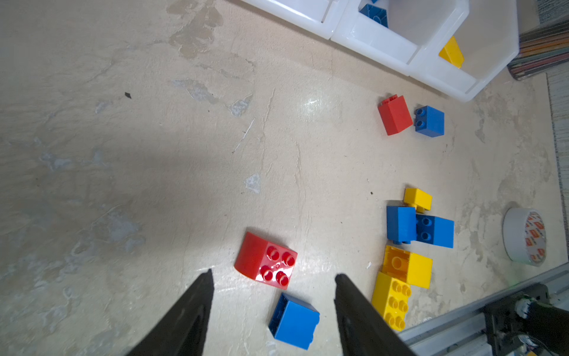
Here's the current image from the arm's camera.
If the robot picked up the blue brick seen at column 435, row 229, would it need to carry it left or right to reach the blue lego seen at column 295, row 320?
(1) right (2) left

2

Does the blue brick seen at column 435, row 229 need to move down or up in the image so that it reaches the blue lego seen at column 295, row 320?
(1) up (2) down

2

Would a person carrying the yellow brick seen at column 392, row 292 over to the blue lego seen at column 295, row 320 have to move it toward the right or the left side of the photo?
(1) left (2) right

1

